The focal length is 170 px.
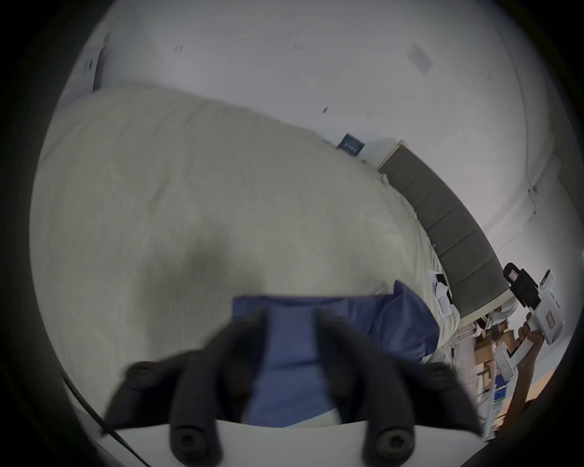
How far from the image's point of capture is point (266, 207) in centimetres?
32.3

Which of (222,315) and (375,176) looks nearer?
(222,315)

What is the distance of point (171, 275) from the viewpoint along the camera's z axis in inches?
6.68

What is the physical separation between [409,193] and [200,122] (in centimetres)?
110.7

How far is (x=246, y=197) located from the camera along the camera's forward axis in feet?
1.026

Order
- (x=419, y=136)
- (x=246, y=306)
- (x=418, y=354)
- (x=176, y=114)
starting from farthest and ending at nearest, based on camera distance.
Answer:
(x=419, y=136) → (x=176, y=114) → (x=418, y=354) → (x=246, y=306)

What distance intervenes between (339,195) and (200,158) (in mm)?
398

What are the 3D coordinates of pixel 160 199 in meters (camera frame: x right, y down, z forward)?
(-0.206, -0.054, 0.215)

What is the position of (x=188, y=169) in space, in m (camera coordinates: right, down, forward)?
(-0.200, -0.123, 0.278)

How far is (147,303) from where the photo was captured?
0.135 m

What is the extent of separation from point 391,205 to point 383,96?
783 millimetres

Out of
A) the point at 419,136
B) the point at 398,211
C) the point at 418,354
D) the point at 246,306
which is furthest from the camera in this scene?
the point at 419,136

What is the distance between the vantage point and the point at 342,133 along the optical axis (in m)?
1.017

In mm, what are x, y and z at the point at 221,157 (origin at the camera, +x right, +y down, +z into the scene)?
(-162, -174, 347)

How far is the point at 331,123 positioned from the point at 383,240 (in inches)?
34.58

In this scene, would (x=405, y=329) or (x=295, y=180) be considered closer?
(x=405, y=329)

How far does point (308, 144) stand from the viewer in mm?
710

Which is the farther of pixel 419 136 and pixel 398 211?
pixel 419 136

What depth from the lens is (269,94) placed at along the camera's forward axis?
77.8cm

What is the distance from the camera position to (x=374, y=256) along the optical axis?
41.5 centimetres

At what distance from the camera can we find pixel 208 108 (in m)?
0.520

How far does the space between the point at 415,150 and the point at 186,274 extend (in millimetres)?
1691

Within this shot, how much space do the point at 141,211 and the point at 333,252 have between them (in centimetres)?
35.0
